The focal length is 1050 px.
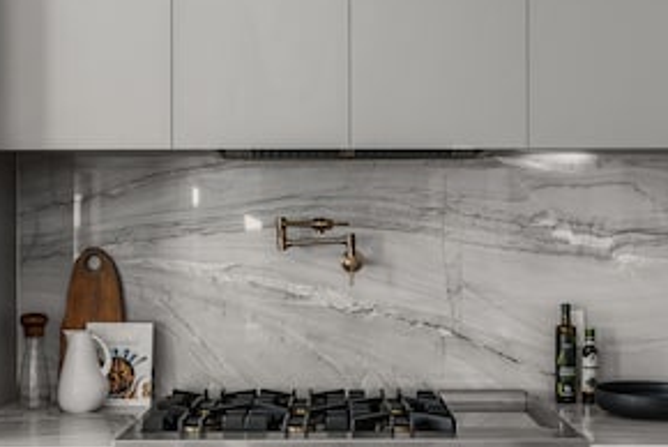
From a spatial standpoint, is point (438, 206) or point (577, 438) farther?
point (438, 206)

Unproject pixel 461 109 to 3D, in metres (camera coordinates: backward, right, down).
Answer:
(-2.56, 0.31, -0.28)

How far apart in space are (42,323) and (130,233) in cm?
34

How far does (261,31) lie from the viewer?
2.56 metres

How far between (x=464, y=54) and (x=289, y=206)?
2.34ft

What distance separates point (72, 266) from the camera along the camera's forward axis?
118 inches

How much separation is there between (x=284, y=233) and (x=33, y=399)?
0.81 meters

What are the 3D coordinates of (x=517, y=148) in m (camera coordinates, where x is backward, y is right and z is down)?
(-2.57, 0.45, -0.18)

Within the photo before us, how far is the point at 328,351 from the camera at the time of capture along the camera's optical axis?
2.97 metres

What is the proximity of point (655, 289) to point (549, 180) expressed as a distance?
0.43 meters

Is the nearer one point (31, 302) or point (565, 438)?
point (565, 438)

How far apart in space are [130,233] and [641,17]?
1.49 m

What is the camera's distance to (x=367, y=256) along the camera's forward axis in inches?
117

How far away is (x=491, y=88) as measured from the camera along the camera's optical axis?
8.39 feet

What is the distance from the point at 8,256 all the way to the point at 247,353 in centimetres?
71

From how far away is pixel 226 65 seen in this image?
2559mm

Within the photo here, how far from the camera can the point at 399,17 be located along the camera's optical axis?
2.55m

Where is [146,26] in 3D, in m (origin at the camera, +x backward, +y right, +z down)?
(-2.56, -0.46, -0.48)

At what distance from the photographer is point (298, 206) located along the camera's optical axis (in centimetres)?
298

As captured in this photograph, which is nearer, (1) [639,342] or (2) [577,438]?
(2) [577,438]

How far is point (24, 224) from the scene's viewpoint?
2.99m
